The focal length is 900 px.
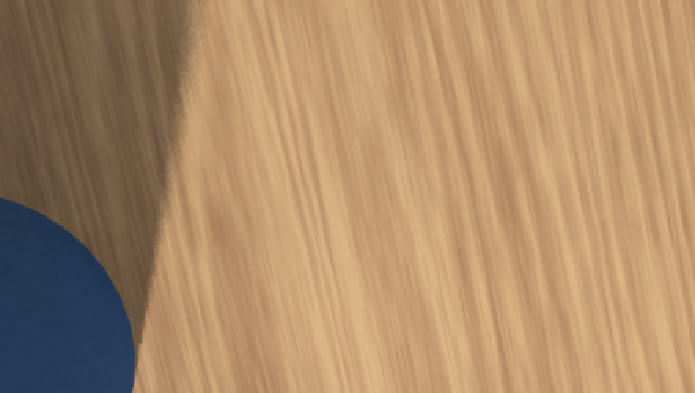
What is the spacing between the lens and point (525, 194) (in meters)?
0.18

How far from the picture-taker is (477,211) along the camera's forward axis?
0.18m

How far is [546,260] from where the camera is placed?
0.18 m

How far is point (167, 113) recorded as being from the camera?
18.4 centimetres

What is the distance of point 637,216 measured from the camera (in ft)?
0.58

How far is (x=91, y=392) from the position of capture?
0.17 metres

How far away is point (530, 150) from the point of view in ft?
0.58

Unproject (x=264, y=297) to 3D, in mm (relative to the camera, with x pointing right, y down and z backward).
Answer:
(-16, 20, -188)

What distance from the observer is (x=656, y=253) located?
0.582 ft

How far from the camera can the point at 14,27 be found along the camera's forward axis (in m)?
0.18
